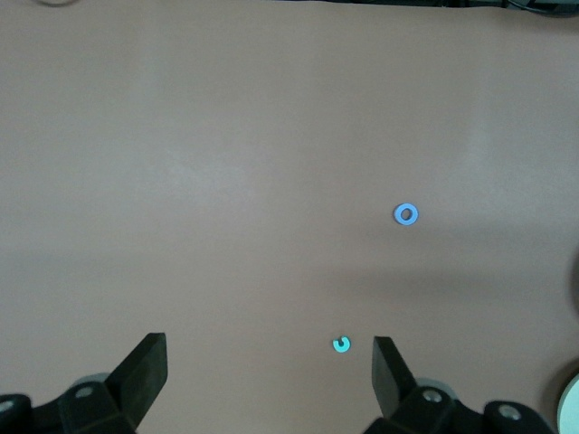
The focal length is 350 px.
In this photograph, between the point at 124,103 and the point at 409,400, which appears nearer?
the point at 409,400

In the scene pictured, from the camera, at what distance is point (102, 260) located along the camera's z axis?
553mm

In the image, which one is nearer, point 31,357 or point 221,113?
point 221,113

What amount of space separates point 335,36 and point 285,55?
79 mm

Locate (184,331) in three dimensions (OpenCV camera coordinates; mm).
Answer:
(-172, 176, 555)

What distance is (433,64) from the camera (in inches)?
20.34

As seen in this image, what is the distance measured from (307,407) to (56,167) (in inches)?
21.61

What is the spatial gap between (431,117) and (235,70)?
0.303 m

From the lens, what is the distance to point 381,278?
0.539 meters

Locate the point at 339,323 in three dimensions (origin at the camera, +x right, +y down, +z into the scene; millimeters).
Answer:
(74, 159, 546)

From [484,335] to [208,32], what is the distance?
2.062 ft

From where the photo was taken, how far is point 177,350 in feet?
1.830

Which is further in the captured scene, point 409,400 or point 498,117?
point 498,117

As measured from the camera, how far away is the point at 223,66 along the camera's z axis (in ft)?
1.731

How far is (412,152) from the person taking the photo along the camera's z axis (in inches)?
20.70

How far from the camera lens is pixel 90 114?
54.0 cm

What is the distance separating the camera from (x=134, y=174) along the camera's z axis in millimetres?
543

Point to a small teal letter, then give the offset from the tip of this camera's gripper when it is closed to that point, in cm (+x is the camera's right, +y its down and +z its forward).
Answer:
(341,344), offset (8.7, 13.0, 38.3)
